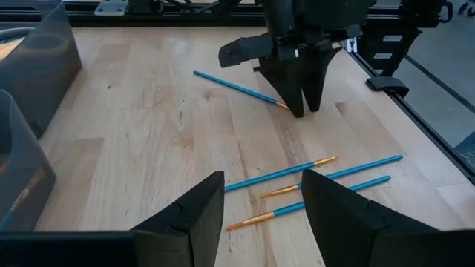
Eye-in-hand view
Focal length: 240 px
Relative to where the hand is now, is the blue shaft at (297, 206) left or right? Right.
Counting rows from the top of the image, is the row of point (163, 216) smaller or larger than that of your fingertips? Larger.
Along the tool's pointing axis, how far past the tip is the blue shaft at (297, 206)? 8.2 centimeters.
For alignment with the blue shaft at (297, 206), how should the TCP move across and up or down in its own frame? Right 4.1 centimeters, then down 7.6 centimeters.
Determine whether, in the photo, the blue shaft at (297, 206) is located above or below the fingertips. Below.
